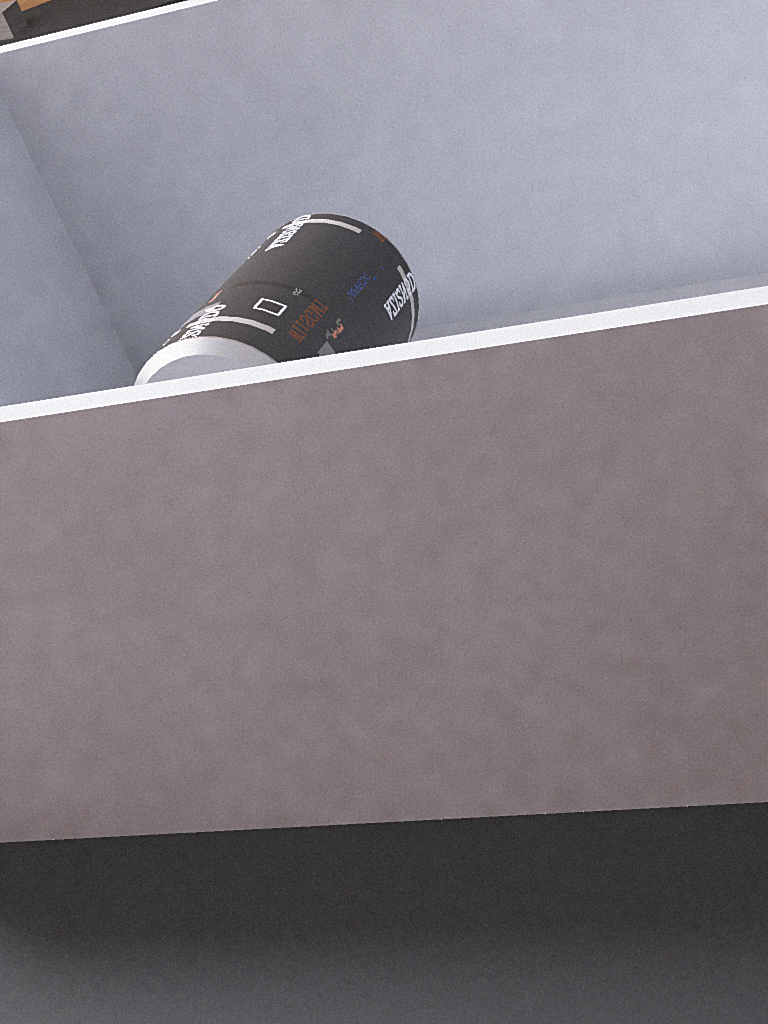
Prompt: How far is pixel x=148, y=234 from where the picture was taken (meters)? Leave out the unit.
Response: 0.81

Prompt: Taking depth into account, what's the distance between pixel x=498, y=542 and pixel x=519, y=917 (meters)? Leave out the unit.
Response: 0.12

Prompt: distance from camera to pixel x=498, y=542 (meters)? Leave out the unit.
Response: 0.49

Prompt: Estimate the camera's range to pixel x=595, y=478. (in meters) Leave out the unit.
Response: 0.46

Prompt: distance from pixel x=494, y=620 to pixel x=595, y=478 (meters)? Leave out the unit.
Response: 0.06

